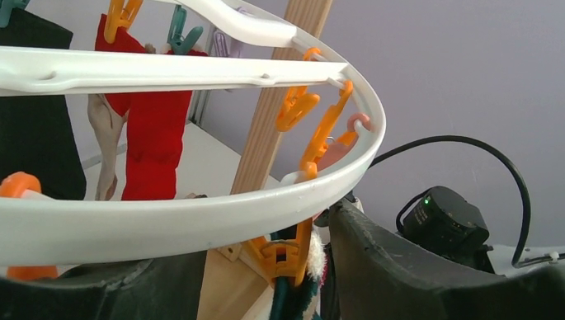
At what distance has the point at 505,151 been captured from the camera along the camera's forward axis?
68.4 centimetres

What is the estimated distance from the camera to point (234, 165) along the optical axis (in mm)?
874

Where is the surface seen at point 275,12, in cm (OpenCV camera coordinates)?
(-1.7, -32.8, 78.8)

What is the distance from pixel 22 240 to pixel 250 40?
8.80 inches

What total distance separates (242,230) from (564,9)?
2.348 ft

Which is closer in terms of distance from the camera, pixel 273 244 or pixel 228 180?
pixel 273 244

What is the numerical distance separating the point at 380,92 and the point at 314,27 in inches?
15.00

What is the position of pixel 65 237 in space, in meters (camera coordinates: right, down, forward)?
(-0.047, 0.017, 0.074)

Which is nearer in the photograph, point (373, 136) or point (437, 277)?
point (437, 277)

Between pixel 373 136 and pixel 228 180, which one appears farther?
pixel 228 180

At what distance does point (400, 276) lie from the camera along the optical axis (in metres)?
0.067

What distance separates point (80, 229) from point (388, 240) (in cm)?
7.5

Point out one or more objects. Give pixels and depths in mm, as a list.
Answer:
- orange clip [284,257]: 142 mm

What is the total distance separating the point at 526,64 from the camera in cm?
62.1

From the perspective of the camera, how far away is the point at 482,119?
0.681 metres

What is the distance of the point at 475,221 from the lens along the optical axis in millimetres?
356

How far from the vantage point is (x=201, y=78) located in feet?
0.531

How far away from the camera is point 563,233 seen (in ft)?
2.261
